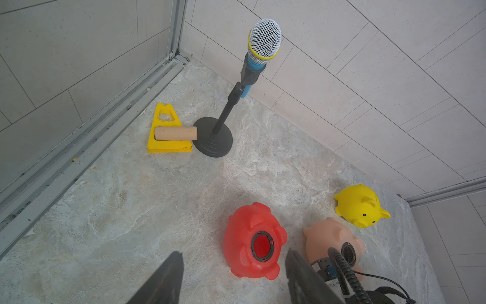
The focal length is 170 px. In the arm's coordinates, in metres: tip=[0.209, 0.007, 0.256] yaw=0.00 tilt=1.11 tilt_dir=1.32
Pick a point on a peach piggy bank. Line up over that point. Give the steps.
Peach piggy bank: at (328, 233)
Spot straight below the gripper: (170, 271)
Error right in the picture ~ 0.302 m
Error up in the picture ~ 0.064 m
Picture right, in the arm's axes = (cos(yaw), sin(yaw)) = (cos(0.00), sin(0.00)) = (1.000, 0.000)
Picture up, in the arm's axes = (-sin(yaw), cos(yaw)) = (0.000, 1.000)
Move = error right * picture right + error up * picture up = 0.302 * (1.000, 0.000) + 0.064 * (0.000, 1.000) = (0.302, 0.064) m
New position = tip + move = (0.209, 0.007) + (0.302, 0.064) = (0.511, 0.071) m
Distance to move = sqrt(0.302**2 + 0.064**2) = 0.309 m
Lined up before moving (within 0.02 m)? 0.309 >= 0.02, so no
